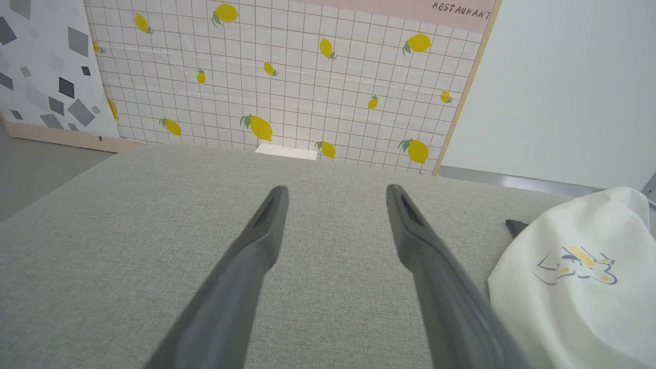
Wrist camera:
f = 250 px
[INFO] camera-to-lemon-print grid wall panel located at <287, 76> distance: 82.8 cm
[INFO] camera-to-point <57, 347> distance: 15.5 cm
[INFO] camera-to-point <247, 176> distance: 35.9 cm
[INFO] camera-to-point <478, 128> distance: 106.1 cm
